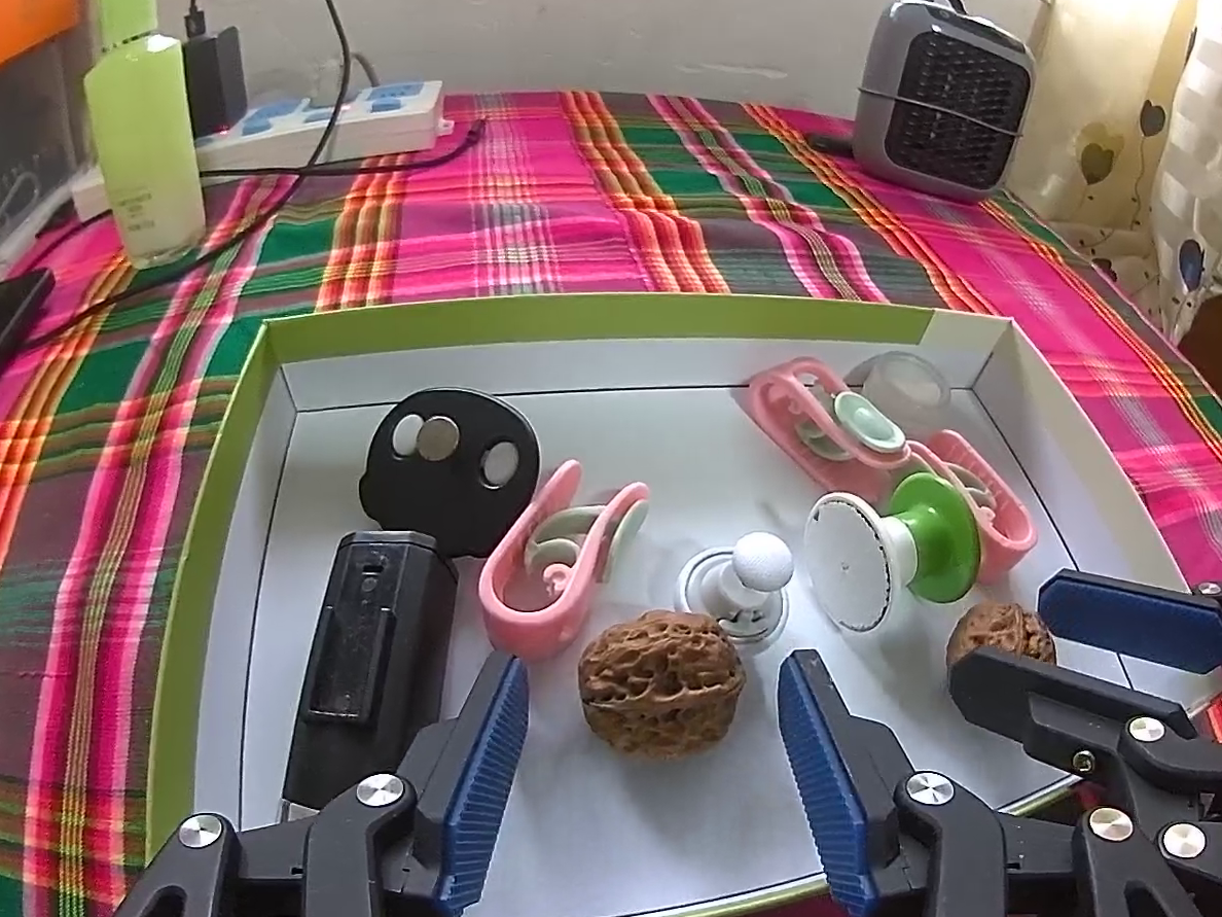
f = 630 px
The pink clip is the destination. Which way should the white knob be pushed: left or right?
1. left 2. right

1. left

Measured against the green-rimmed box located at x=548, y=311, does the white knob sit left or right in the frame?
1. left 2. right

2. right

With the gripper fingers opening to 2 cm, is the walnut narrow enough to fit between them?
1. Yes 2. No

2. No

